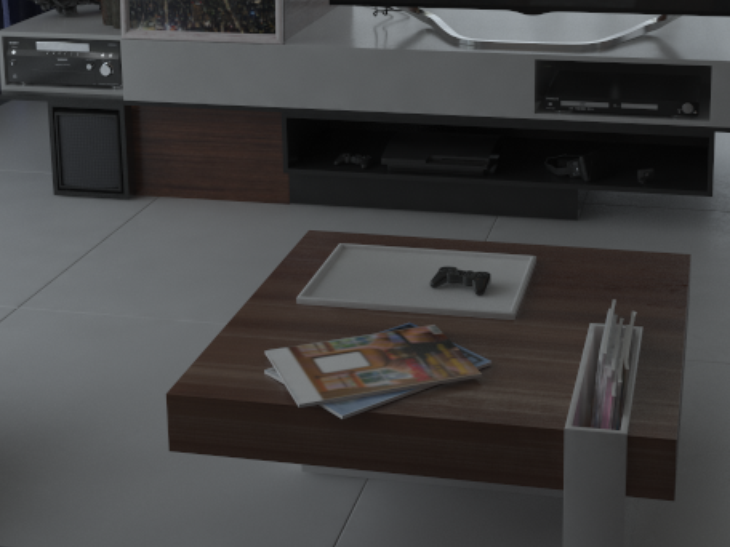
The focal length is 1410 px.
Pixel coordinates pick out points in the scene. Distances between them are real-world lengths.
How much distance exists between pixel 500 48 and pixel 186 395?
1970mm

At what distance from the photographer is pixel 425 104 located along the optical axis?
402cm

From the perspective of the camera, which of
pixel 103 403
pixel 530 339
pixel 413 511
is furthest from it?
pixel 103 403

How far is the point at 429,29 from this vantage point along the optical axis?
4.25 metres

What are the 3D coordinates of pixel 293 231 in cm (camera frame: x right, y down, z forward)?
(-20, -12, 407)

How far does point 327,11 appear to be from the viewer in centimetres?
453

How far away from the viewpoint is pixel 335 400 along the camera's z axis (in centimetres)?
225

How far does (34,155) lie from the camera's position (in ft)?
15.9

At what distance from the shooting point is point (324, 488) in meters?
2.71

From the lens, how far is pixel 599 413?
2.29 meters

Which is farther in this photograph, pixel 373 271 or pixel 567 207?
pixel 567 207

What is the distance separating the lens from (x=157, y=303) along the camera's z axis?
3.59m

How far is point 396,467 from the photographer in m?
2.26

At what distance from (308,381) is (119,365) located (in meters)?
1.04

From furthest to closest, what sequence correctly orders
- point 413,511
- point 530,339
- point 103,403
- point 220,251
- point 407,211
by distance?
point 407,211, point 220,251, point 103,403, point 413,511, point 530,339

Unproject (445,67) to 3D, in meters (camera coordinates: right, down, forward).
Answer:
(0.23, -0.58, 3.97)

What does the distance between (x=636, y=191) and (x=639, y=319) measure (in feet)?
4.83

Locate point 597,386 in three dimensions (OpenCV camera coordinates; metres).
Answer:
(0.37, 0.18, 2.30)

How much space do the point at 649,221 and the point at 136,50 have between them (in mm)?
1588

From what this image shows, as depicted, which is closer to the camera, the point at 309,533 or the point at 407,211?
the point at 309,533

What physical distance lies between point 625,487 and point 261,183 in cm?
232

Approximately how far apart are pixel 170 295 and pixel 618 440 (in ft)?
5.69

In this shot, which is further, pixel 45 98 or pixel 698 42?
pixel 45 98
